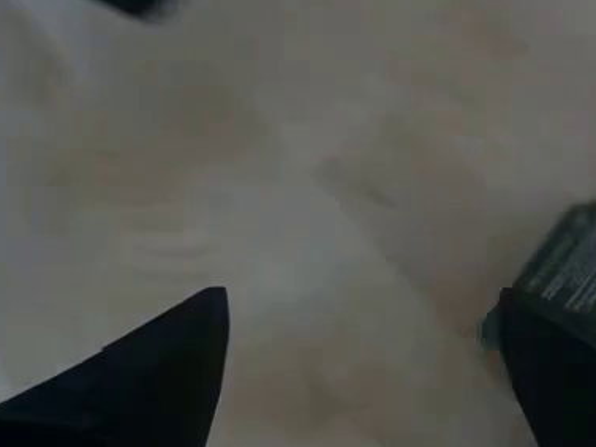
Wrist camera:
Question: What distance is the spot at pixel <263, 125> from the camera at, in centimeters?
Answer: 18.6

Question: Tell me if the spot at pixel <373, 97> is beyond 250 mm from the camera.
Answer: nope

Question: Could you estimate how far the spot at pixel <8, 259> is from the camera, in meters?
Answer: 0.189

